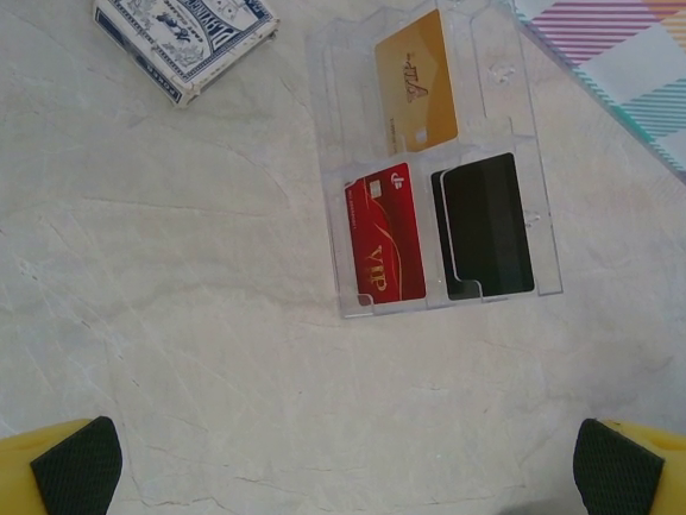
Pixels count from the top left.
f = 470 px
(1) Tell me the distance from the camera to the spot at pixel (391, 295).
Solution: Close to 302mm.
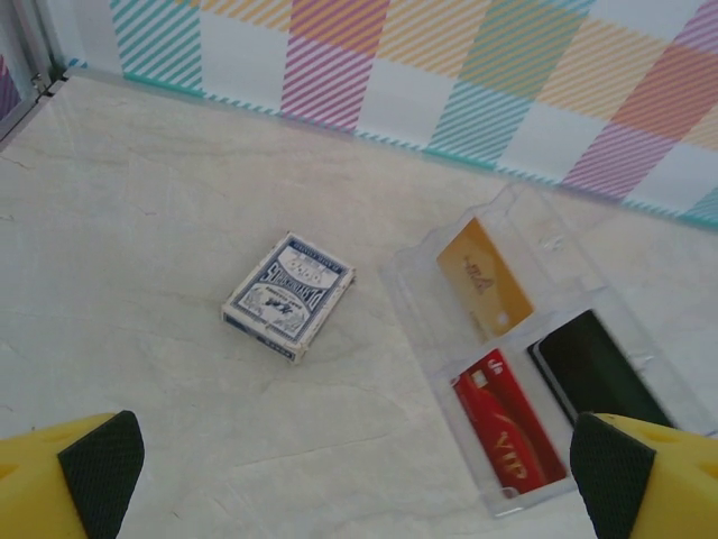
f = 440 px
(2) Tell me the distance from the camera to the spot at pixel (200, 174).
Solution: Close to 403mm.
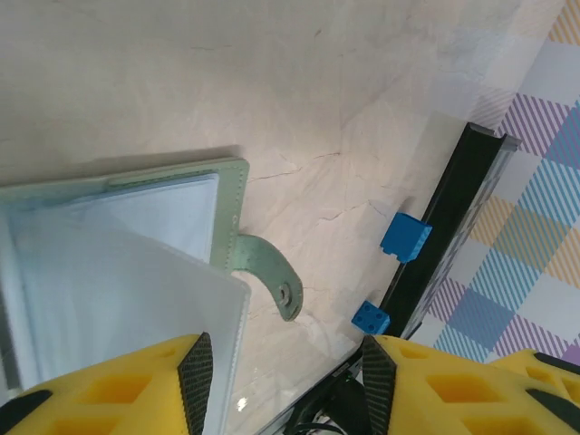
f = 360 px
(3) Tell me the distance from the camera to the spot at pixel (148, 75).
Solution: Close to 104mm.
